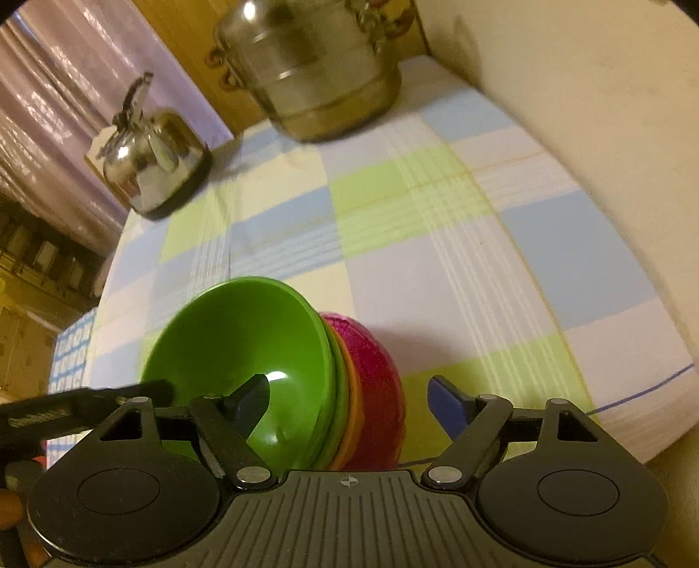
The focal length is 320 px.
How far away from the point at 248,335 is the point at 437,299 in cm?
17.2

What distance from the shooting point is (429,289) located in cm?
30.6

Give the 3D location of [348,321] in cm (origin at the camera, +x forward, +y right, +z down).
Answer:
(25.7, 0.1, 1.5)

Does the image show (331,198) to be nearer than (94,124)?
Yes

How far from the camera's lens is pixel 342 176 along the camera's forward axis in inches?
17.37

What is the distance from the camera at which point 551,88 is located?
10.18 inches

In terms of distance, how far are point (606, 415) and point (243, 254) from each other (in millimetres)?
462

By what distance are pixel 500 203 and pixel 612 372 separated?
8.35 inches

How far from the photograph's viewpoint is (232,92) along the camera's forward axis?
593mm

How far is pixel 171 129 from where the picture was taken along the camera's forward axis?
523mm

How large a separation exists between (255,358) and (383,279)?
6.29 inches

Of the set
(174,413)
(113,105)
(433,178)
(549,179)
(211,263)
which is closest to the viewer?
(174,413)

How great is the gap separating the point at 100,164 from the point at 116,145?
1249 mm

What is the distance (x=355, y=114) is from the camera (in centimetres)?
45.2

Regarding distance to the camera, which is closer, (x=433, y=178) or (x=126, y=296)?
(x=433, y=178)

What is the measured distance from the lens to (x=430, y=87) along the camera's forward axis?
19.20 inches

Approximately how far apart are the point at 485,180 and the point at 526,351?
0.688ft

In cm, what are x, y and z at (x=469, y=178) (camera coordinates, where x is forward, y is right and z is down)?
(35.3, 14.6, -14.8)

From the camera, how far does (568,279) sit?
0.827ft

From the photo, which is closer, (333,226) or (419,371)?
(419,371)

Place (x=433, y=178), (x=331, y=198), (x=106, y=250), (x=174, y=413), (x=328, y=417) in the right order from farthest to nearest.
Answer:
(x=106, y=250) > (x=331, y=198) > (x=433, y=178) > (x=328, y=417) > (x=174, y=413)

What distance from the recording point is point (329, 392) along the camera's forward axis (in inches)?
6.07

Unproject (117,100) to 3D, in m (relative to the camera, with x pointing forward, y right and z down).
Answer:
(1.091, -1.145, -1.006)
